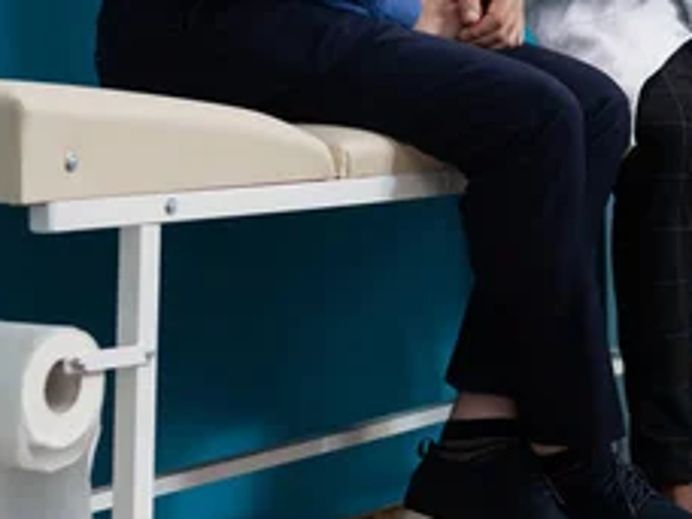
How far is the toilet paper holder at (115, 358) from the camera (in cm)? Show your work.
Edge pixels: (65, 368), (155, 351)
Actual size ≈ 7.9 cm
Size in pixels = √((155 − 65)² + (368 − 351)²) = 92 px
Focal length ≈ 2390 px
Distance from the camera = focal length × actual size / size in pixels = 2390 × 7.9 / 92 = 205.2 cm
